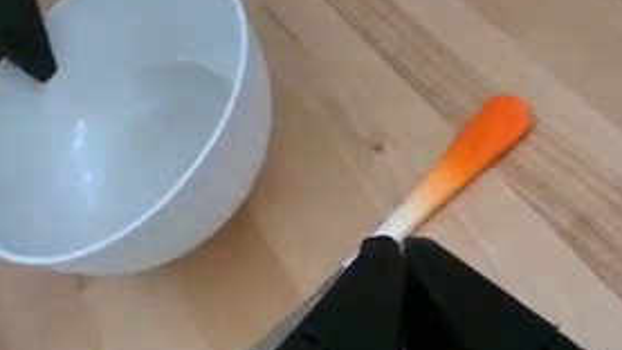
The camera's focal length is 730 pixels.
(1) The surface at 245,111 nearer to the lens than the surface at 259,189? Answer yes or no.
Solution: Yes
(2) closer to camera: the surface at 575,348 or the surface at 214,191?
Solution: The surface at 575,348
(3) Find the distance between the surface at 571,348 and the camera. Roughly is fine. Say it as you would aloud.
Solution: Seventy-one millimetres
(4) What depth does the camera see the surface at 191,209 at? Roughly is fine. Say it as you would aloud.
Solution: Two hundred sixty-eight millimetres
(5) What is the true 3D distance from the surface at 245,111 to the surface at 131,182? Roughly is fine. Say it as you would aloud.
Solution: One hundred seven millimetres
